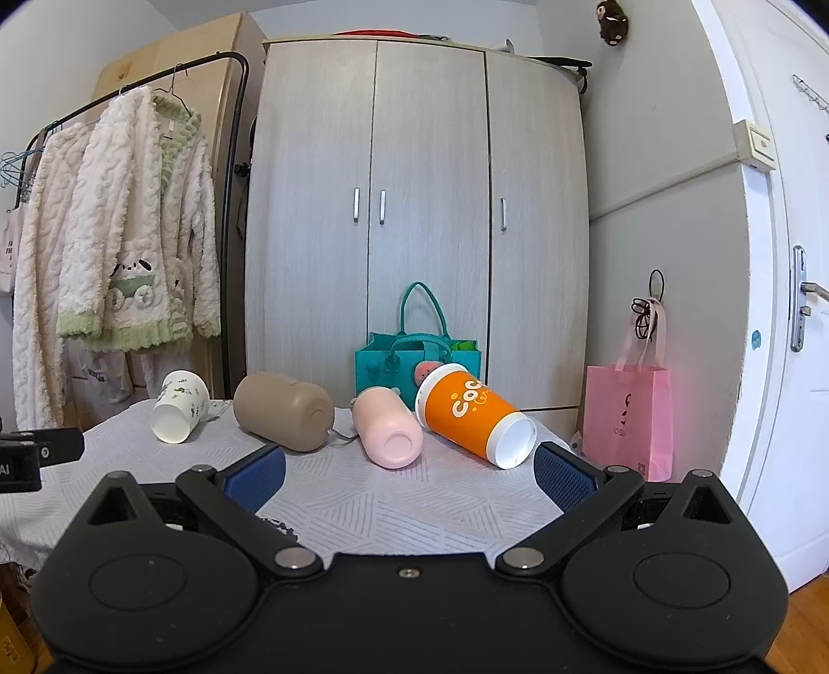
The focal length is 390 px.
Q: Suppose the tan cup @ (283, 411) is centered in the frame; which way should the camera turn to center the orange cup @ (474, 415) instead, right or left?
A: right
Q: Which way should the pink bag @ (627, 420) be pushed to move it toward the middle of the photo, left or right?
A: left
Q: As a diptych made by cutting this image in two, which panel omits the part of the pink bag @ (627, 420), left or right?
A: left
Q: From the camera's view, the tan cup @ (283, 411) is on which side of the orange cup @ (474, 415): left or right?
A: left
